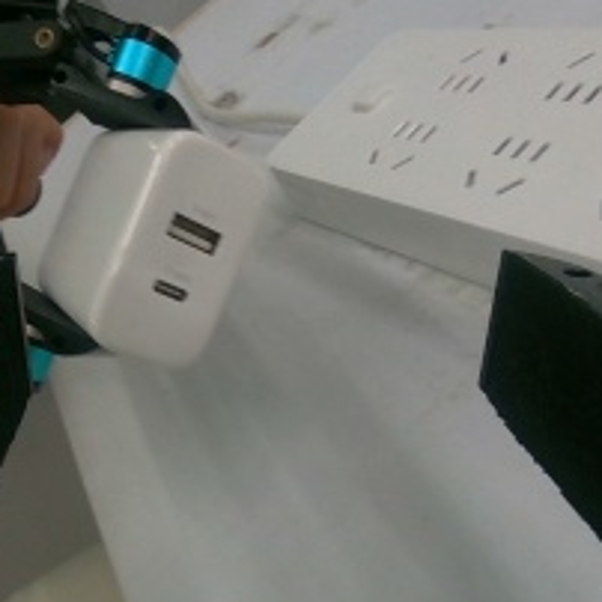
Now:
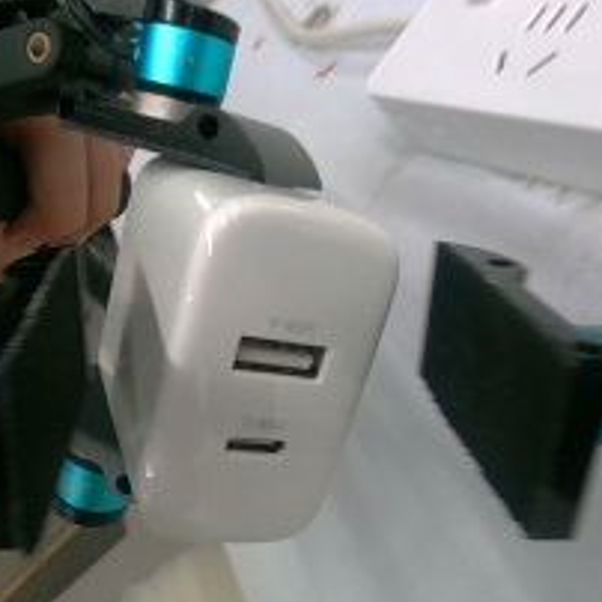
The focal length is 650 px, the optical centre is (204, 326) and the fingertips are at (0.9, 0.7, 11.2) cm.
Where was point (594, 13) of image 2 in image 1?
[441, 133]
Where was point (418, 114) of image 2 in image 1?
[307, 188]
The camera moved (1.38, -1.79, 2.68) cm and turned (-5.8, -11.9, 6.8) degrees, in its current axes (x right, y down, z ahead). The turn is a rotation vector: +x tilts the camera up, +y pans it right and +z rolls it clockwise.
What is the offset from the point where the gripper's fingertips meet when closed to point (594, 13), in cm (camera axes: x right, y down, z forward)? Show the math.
In image 1: (441, 133)
Lens distortion: small, but the shift is too small to rely on once the turn is undone
Estimated depth ≈ 16.1 cm
Right of the camera ≈ 9.8 cm
Down from the camera ≈ -7.9 cm
From the fingertips = (right, down, depth) − fingertips = (9.8, -7.9, 16.1) − (0.9, 0.7, 11.2) = (8.9, -8.6, 4.9) cm
If I closed now, would that point be between the fingertips? no
